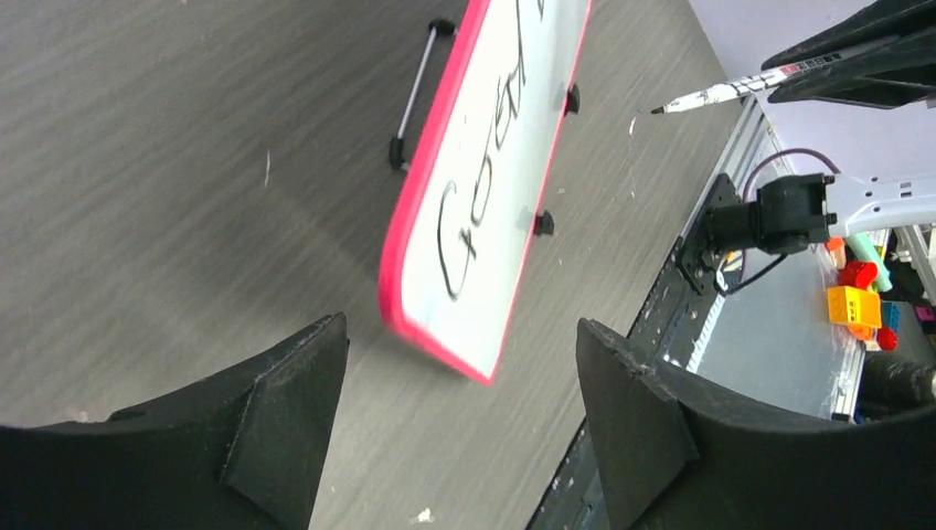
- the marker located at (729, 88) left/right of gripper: right
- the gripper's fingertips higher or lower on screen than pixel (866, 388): higher
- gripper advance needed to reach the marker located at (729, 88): 16 cm
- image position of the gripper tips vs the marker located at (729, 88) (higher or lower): lower
